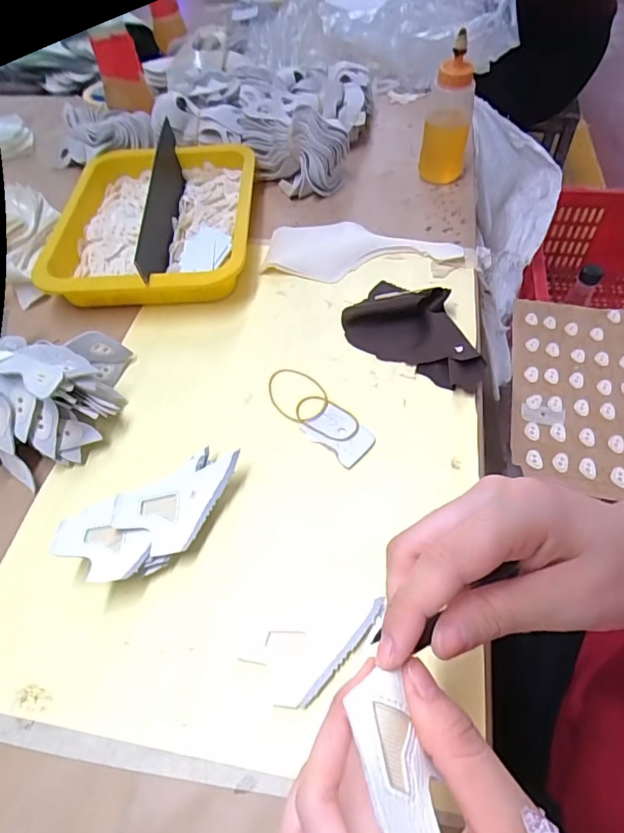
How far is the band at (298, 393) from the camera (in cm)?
39.7
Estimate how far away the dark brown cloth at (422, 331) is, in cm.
41.9
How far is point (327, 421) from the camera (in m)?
0.381
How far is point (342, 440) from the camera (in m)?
0.372
